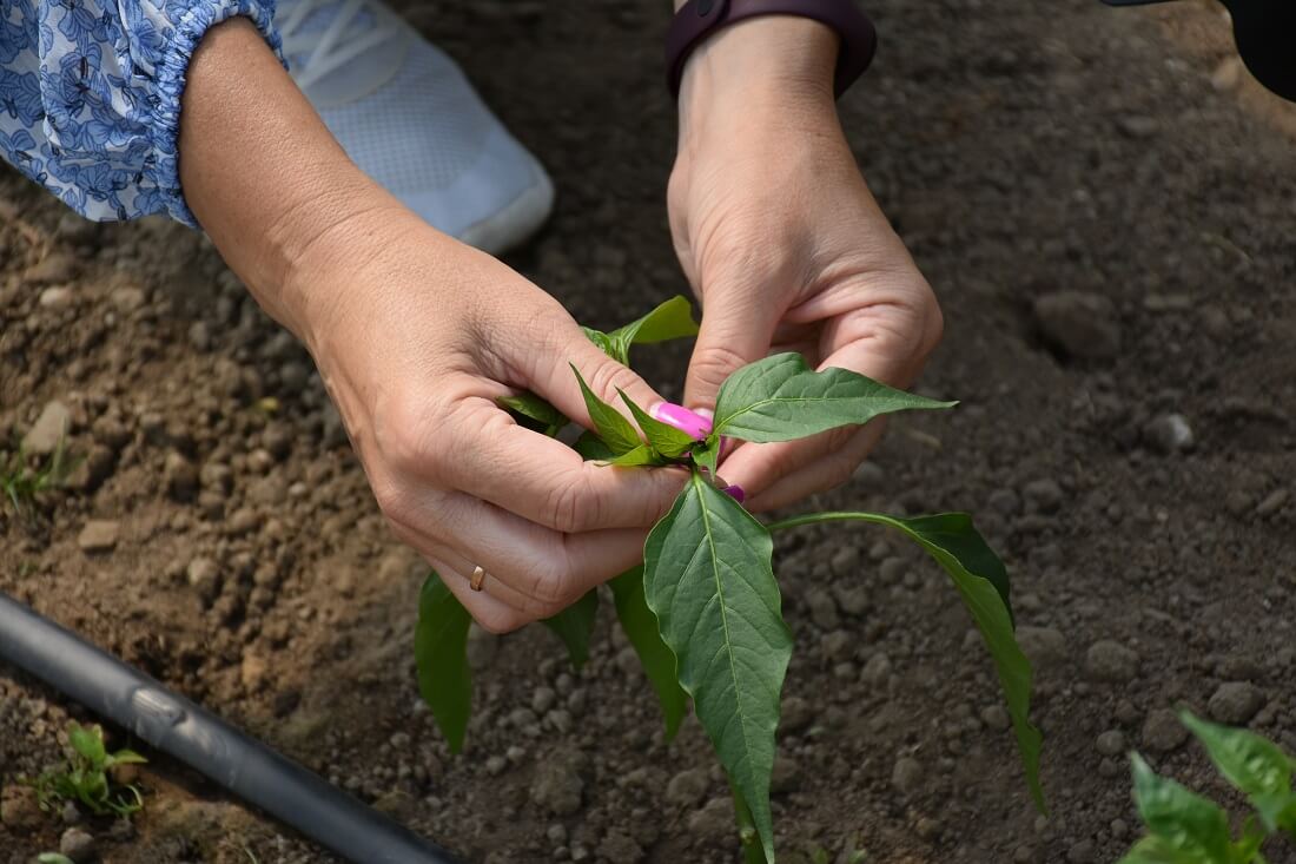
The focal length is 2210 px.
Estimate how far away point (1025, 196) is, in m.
0.772
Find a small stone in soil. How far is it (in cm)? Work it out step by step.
Position in the image: (1078, 324)
Edge pixels: (1036, 304), (1119, 343)
Apparent size = √((1119 − 1036)² + (343 − 304)²) = 92 px
Real size ≈ 3.0 cm
Depth = focal length × real size / apparent size = 2210 × 3.0 / 92 = 72.1 cm
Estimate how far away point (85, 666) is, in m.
0.630
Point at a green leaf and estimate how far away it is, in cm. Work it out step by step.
Position in the image: (977, 601)
Edge pixels: (912, 518), (1042, 809)
Apparent size = √((1042 − 912)² + (809 − 518)²) = 319 px
Real size ≈ 7.4 cm
Depth = focal length × real size / apparent size = 2210 × 7.4 / 319 = 51.3 cm
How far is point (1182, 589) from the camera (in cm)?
65.2
